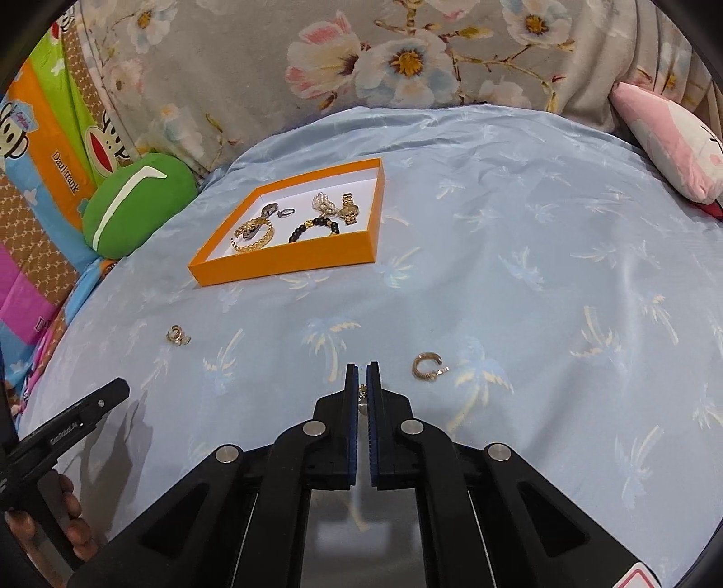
Input: How far back from the lens is pixel (x=521, y=188)?
Output: 27.6 cm.
Input: please estimate depth for pixel (x=541, y=469)
Output: 9.8 cm.
Input: How far does pixel (x=274, y=349) lie from the point of view of this shot?
Output: 19.5 cm.
Input: Assess if pixel (x=509, y=296) is at a larger distance from the camera than pixel (x=595, y=369). Reply YES or NO.
Output: YES.
Input: How far would I have to move to get from pixel (x=595, y=369) to pixel (x=509, y=296) in a straight line?
Output: 8.0 cm.
Input: From pixel (x=276, y=391), how far is pixel (x=274, y=349)?
Output: 3.6 cm.
Input: Can you tell how far pixel (x=378, y=313) is from the camera?
Output: 19.6 cm.
